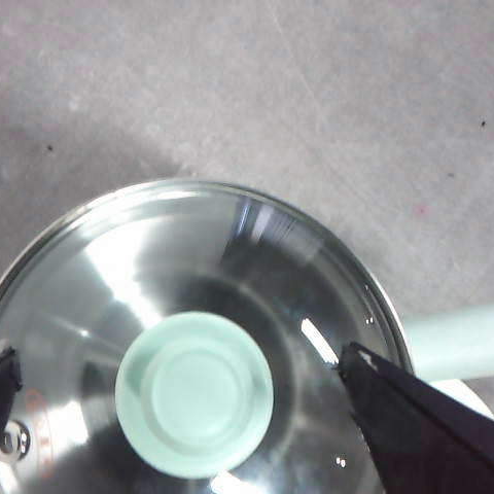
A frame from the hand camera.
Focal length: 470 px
The mint-green knob at <192, 391> lies roughly 10 mm from the fingertips.
The left-right offset of the lid at <230, 401> with respect to the end effector is 12 mm to the right.
To point straight at the lid at <230, 401>, the robot's hand shifts in its camera picture down.
